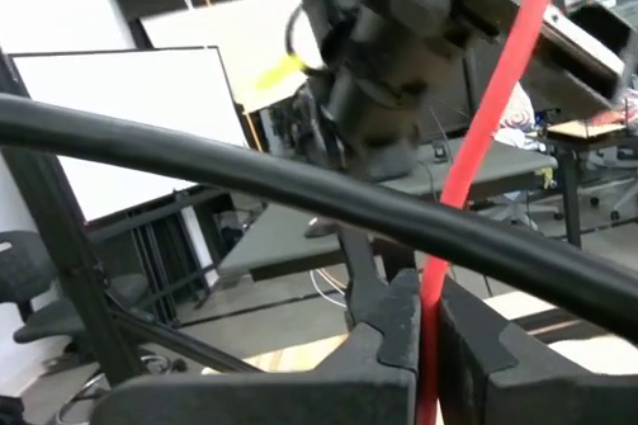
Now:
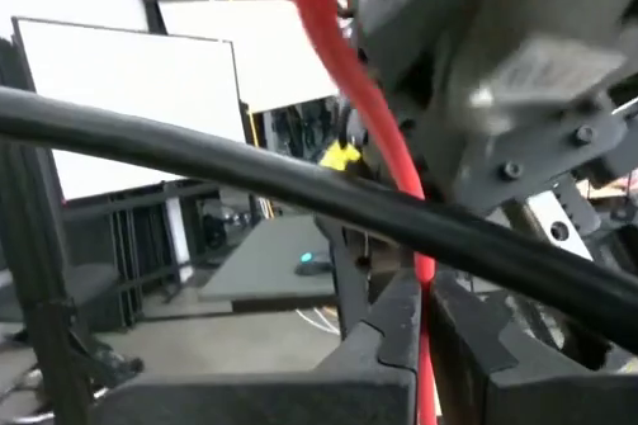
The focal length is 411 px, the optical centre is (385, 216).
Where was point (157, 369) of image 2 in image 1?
[199, 367]
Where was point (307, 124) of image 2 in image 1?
[306, 119]
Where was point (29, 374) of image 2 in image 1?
[86, 384]
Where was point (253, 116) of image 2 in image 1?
[249, 115]
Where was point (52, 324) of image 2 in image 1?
[88, 285]
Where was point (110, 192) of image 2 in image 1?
[128, 208]
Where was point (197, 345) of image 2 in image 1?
[233, 340]
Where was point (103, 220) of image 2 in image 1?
[125, 235]
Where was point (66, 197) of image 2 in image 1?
[87, 218]
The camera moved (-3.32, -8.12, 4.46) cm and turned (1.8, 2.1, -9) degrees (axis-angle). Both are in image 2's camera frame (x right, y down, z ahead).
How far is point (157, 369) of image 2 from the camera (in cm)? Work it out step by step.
Match in image 1: (199, 367)
Lens distortion: small
Corrected for the turn = (199, 367) rotated by (-1.8, -2.1, 9) degrees = (155, 351)
Disparity in y = 351 - 369 = -18 px
Pixels from centre = 351 - 216 = 135 px
Depth = (focal length × move down - pixels from centre × move ahead) / disparity = (411 × (-8.12) - 135 × 4.46) / (-18) = (-3337.32 - 602.1) / (-18) = -3939.42 / (-18) = 218.9 cm
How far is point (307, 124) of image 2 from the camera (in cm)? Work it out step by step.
Match in image 1: (306, 119)
Lens distortion: small
Corrected for the turn = (306, 119) rotated by (-1.8, -2.1, 9) degrees = (306, 120)
Disparity in y = 120 - 124 = -4 px, too small to triangulate
Estimated depth ≈ 347.2 cm
